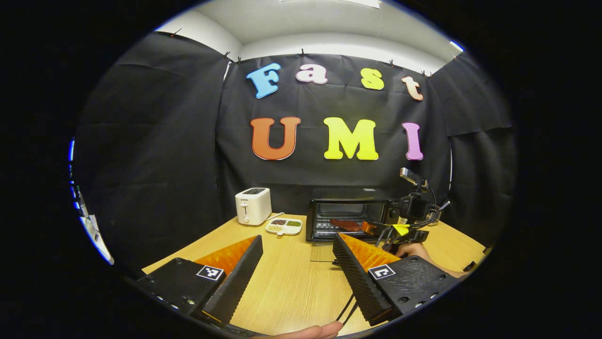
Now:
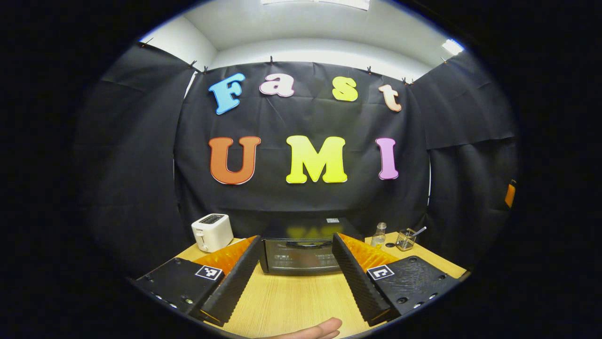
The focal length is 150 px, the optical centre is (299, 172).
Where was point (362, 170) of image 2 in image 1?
[391, 150]
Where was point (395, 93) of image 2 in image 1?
[416, 84]
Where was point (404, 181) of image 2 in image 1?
[428, 163]
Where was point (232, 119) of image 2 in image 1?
[272, 103]
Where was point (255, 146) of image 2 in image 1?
[296, 125]
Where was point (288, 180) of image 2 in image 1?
[325, 155]
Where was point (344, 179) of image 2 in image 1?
[376, 157]
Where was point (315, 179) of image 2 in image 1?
[350, 155]
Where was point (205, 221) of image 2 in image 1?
[248, 193]
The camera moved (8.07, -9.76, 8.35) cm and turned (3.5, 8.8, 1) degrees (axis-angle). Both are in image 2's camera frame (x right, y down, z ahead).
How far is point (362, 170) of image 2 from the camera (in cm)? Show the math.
Match in image 1: (391, 150)
Lens distortion: too large to triangulate
Depth by eye ≈ 80.4 cm
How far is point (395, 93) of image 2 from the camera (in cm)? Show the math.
Match in image 1: (416, 84)
Lens distortion: too large to triangulate
Depth by eye ≈ 85.7 cm
